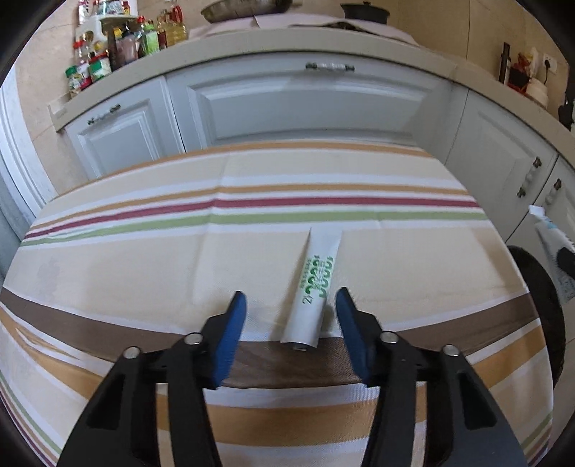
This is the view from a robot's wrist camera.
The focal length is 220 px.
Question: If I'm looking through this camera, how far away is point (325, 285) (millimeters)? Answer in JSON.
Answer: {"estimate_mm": 127}

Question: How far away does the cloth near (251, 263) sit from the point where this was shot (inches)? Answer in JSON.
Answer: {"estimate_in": 5.8}

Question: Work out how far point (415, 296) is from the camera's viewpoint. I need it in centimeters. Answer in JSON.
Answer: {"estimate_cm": 12.8}

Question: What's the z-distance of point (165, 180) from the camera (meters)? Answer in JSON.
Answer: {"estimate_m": 0.222}

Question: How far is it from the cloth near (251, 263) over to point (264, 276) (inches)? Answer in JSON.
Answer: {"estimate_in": 0.5}

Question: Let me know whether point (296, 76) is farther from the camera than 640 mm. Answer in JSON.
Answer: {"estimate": false}

